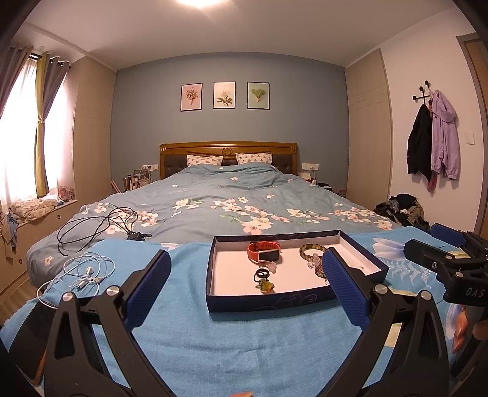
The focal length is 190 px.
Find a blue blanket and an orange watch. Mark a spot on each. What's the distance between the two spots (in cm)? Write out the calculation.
Blue blanket: at (283, 352), depth ≈ 15.1 cm
Orange watch: at (260, 255), depth ≈ 33.3 cm
Gap across the image ≈ 6.5 cm
Depth gap = 33.3 − 15.1 = 18.2 cm
Straight-line distance = √(gap across the image² + depth gap²) = √(6.5² + 18.2²) = 19.3 cm
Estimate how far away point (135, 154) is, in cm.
231.4
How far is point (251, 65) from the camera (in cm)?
213.4
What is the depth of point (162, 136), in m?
2.290
